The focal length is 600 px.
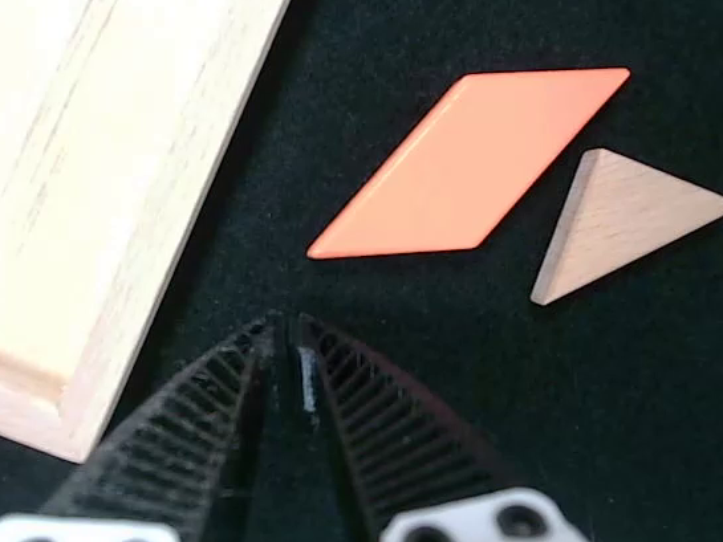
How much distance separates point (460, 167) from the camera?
5.04 inches

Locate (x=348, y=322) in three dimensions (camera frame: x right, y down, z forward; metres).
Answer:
(-0.003, 0.012, 0.135)

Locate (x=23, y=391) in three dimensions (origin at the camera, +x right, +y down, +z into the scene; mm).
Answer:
(-72, 26, 127)

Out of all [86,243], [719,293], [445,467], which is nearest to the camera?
[445,467]

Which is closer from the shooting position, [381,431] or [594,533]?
[381,431]

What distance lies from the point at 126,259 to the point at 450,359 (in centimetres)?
7.5

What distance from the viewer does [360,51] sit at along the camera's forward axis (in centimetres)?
12.8

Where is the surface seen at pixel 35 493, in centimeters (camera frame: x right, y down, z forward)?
(-7.1, 4.9, 13.1)

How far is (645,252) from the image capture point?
0.443 ft

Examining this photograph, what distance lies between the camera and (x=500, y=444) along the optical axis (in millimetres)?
144

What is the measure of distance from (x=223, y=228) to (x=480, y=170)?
0.056 meters

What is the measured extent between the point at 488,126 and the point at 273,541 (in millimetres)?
104

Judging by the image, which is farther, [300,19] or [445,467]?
[300,19]

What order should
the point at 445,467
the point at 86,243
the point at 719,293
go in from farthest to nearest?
the point at 719,293 > the point at 86,243 > the point at 445,467

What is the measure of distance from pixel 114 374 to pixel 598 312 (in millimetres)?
109

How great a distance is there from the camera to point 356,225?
0.127 metres

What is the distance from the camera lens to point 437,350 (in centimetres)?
13.8

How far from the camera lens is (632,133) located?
0.138 m

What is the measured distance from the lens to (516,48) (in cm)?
13.3

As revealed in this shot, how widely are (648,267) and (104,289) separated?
122 mm

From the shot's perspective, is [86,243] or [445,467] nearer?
[445,467]

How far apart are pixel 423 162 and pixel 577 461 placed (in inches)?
3.13

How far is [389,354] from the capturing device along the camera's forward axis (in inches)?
5.41
